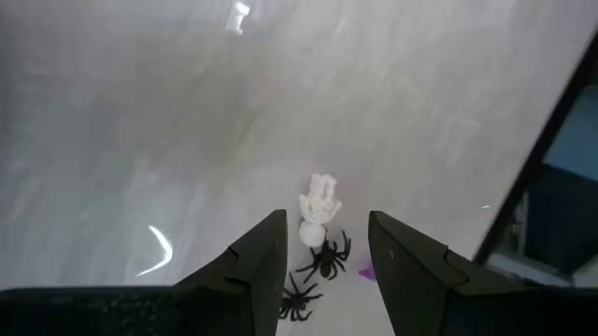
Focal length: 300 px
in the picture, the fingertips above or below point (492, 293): Above.
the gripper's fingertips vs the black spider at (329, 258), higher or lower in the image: Higher.
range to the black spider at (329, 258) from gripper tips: 6 centimeters.
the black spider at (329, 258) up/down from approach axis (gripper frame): Down 5 centimeters.
